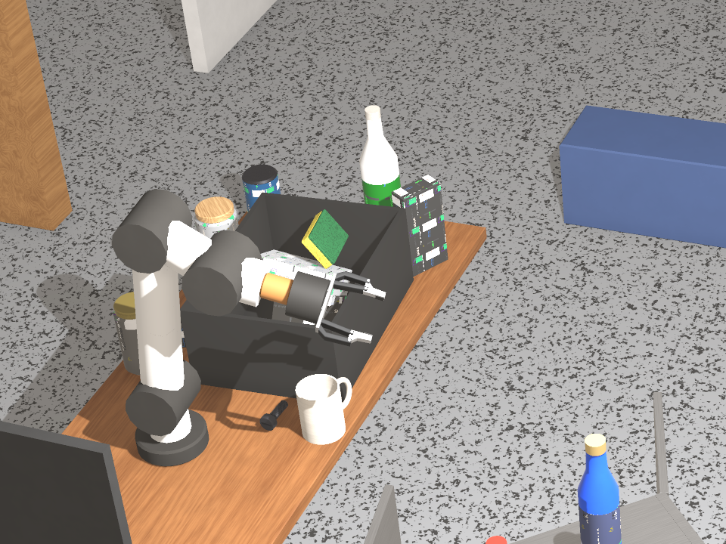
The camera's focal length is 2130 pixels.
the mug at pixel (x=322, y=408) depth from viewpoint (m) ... 3.75
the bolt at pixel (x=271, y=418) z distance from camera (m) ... 3.83
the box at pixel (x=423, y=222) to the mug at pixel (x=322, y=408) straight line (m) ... 0.55
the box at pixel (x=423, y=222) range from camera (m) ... 4.15
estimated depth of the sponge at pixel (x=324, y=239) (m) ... 4.03
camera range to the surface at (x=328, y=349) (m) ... 3.82
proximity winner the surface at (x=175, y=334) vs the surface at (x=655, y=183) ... surface at (x=175, y=334)
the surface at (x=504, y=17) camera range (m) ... 6.33
